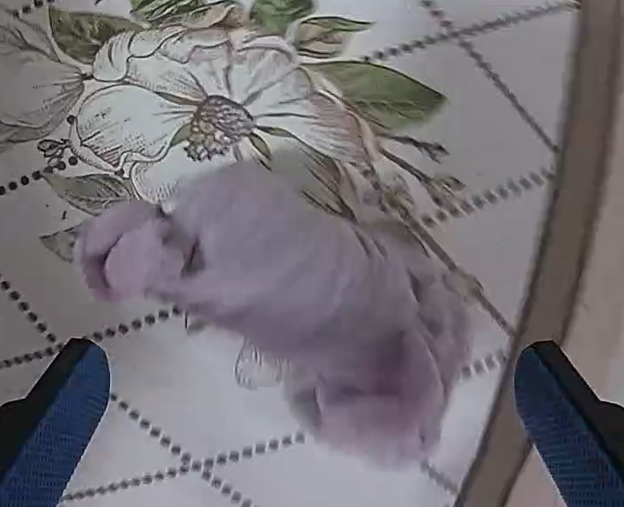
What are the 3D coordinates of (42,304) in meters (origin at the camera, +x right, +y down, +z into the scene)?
(-0.076, 0.016, 0.141)

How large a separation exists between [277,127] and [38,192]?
6.9 cm

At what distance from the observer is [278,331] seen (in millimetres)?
146

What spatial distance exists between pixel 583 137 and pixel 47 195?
161mm

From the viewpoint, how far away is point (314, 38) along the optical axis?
0.140m

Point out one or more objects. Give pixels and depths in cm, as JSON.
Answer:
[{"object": "purple cloth", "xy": [297, 294], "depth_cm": 14.2}]

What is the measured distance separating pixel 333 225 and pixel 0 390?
0.367ft

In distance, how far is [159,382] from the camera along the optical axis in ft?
0.482

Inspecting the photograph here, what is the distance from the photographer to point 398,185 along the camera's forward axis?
149mm

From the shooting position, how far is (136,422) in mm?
148

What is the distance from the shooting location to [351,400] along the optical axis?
0.152 m

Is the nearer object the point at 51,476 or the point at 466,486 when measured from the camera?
the point at 51,476

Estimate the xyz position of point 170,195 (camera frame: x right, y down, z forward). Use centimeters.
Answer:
(-3.8, -1.5, 14.1)

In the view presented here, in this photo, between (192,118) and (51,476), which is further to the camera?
(192,118)

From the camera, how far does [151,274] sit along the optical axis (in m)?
0.139

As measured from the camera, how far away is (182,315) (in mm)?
145

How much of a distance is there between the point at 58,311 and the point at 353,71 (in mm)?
107
